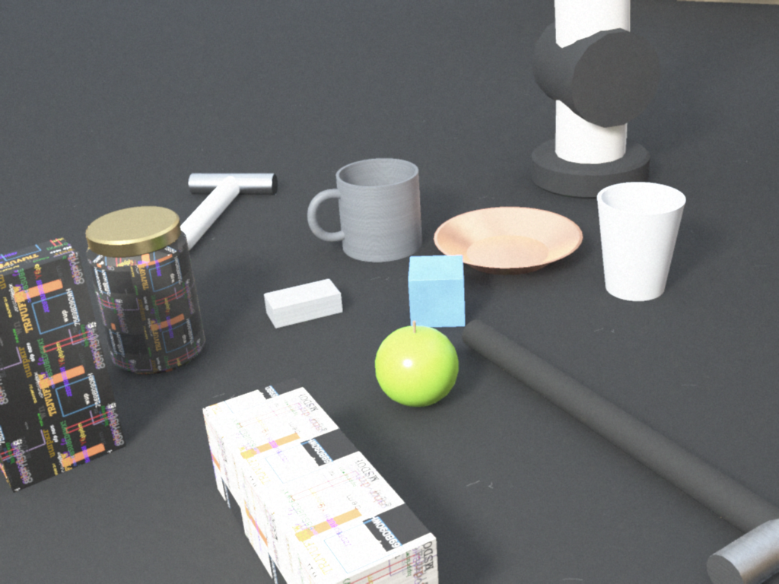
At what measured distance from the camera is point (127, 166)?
1.299 meters

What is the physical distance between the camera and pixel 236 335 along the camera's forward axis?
847mm

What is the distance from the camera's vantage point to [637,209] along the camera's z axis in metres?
0.878

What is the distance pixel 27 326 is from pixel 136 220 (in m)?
0.175

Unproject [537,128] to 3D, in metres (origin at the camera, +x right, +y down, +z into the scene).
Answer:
(0.216, -0.238, 1.331)

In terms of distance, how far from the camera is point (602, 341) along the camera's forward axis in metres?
0.796

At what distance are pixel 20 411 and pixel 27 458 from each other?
0.127ft

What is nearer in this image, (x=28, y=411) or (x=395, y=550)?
(x=395, y=550)

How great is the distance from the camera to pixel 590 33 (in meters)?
1.019

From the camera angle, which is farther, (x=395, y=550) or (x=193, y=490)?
(x=193, y=490)

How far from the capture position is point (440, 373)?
696 millimetres

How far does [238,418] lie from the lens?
0.605 m

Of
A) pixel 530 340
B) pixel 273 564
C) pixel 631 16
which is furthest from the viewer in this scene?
pixel 631 16

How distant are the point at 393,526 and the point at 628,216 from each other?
420 millimetres

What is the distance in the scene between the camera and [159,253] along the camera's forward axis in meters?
0.750

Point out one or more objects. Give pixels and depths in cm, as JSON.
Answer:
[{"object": "jar", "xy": [145, 289], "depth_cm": 75.3}, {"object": "block", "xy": [303, 303], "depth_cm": 85.2}]

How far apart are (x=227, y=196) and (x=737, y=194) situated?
608 mm

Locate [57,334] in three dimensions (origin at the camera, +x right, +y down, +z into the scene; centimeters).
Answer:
(-23.3, 3.0, 63.9)
